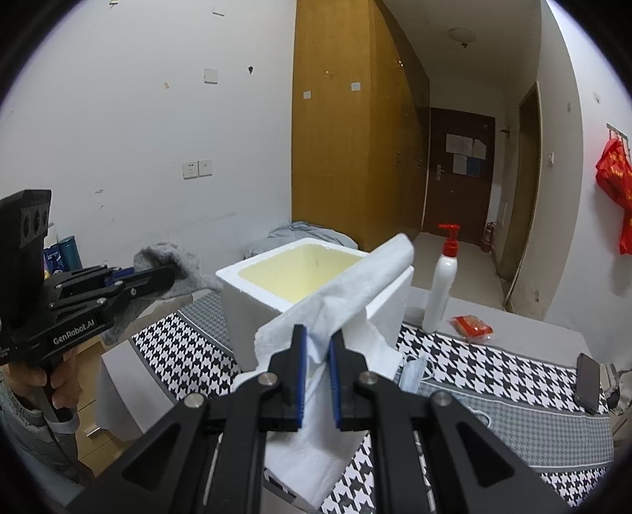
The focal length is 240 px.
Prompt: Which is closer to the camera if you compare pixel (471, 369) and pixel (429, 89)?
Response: pixel (471, 369)

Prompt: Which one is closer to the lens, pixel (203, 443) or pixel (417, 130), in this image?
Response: pixel (203, 443)

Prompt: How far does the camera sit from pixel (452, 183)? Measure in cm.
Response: 313 cm

